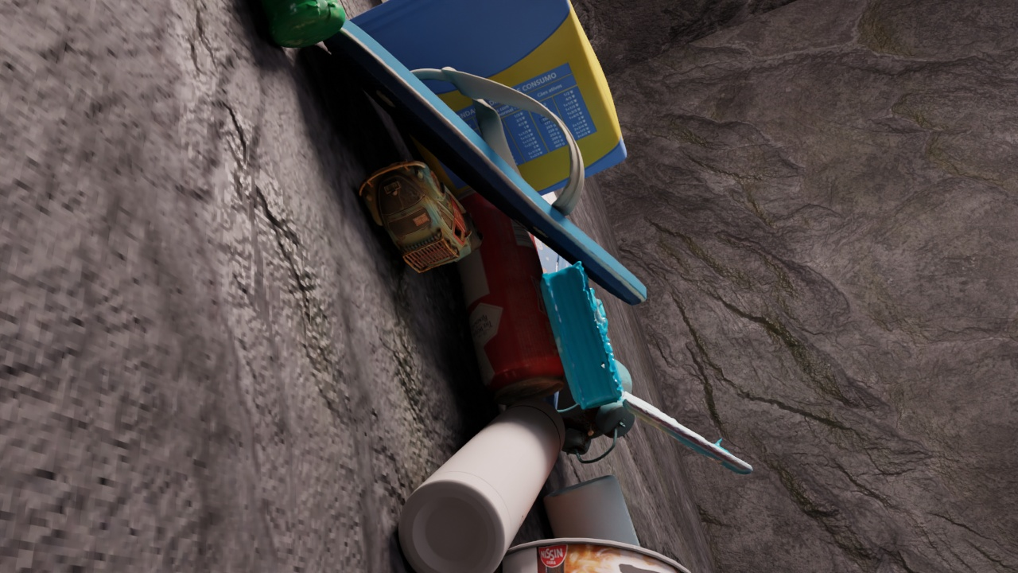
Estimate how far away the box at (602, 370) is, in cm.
55.6
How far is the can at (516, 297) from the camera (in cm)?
57.4
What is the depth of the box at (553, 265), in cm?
68.6
